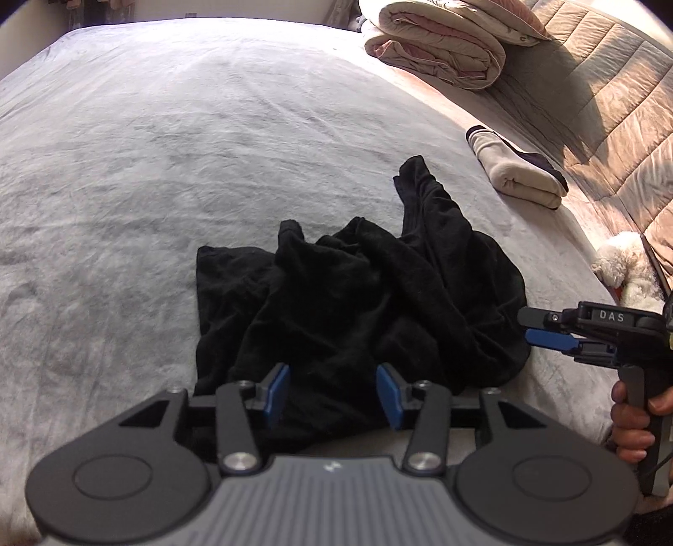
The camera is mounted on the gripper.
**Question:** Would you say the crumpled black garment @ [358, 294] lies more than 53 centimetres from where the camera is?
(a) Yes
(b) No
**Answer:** b

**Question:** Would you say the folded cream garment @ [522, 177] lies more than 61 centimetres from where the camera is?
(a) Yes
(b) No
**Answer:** b

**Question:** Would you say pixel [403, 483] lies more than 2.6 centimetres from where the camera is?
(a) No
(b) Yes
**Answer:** b

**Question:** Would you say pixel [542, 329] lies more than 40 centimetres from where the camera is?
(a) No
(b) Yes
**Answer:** a

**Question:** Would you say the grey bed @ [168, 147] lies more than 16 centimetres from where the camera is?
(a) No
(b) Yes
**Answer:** b

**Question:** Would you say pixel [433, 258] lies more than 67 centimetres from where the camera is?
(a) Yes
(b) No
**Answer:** b

